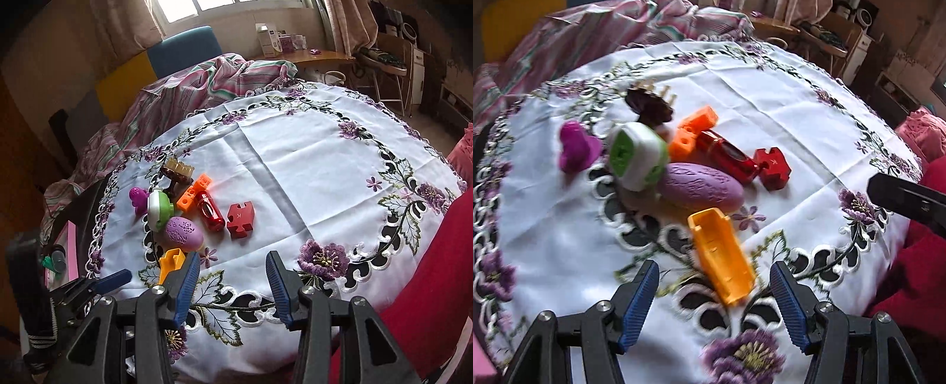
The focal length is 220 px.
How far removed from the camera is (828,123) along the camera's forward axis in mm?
312

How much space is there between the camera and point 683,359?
11.1cm

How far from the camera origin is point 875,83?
1544mm

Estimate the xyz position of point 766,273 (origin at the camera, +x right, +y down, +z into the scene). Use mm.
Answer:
(45, 65, 159)

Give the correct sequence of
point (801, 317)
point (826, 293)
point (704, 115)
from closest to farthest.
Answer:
point (801, 317)
point (826, 293)
point (704, 115)

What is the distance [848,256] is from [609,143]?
0.257 metres

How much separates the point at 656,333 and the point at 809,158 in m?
0.250

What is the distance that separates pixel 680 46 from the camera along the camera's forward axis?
40.2 centimetres

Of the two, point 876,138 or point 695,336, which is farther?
point 876,138

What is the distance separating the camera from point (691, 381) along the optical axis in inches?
4.00

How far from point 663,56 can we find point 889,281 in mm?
534

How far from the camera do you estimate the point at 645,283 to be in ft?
0.299

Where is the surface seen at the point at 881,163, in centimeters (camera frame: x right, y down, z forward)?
(29.8, -5.7, 28.1)

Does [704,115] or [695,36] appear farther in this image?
[695,36]

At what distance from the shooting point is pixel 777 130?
274mm

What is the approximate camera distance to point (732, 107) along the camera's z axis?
0.292m

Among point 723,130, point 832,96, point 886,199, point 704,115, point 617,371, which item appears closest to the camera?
point 617,371

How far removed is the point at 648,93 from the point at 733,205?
5.68 inches

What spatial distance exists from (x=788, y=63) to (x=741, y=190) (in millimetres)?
472

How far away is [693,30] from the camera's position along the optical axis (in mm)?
441

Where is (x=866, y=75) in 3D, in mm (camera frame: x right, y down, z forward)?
(1645, -1281, 1556)

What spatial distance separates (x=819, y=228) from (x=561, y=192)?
260mm
